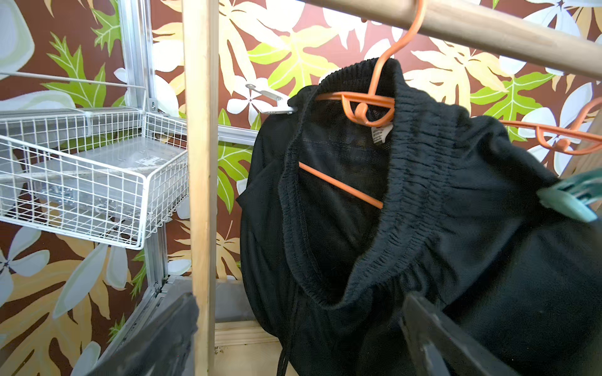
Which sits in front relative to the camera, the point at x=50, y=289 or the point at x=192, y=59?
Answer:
point at x=192, y=59
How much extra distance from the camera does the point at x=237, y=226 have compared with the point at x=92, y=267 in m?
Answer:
0.193
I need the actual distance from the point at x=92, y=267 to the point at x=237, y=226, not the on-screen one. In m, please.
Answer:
0.284
